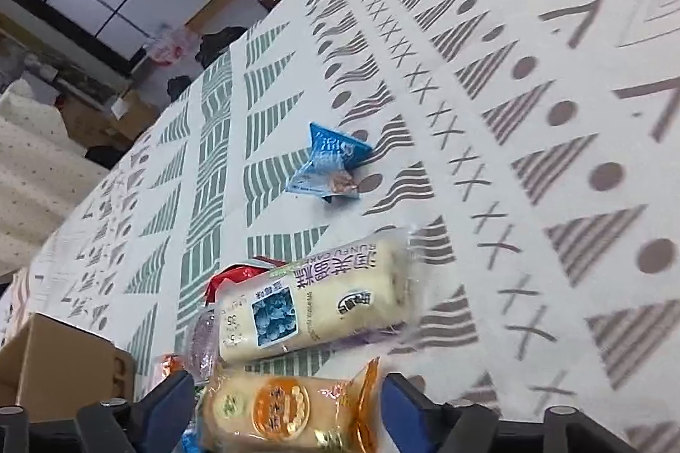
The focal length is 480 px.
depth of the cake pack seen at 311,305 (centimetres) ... 23
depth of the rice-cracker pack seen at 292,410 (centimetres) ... 21
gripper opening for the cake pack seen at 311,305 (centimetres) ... 4
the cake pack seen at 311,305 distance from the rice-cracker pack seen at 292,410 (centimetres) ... 5
